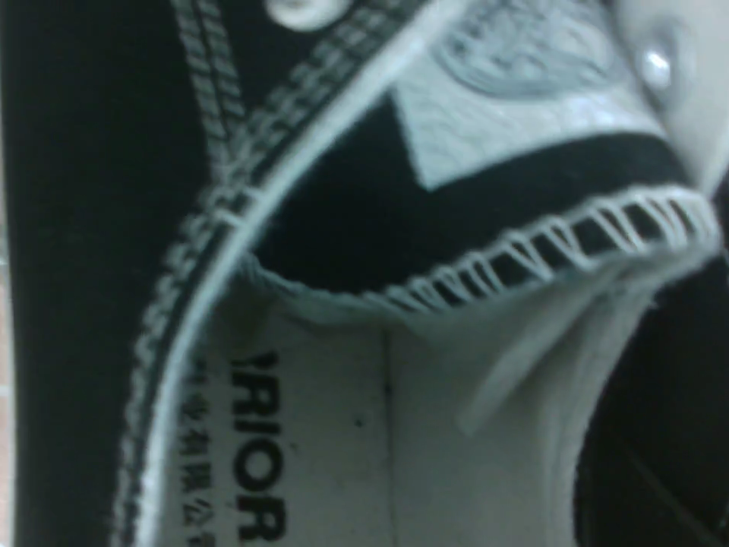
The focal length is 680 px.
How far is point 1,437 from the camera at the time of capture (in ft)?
0.594

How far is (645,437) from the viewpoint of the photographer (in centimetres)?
10.1

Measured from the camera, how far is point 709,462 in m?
0.093

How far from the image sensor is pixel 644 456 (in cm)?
9.8
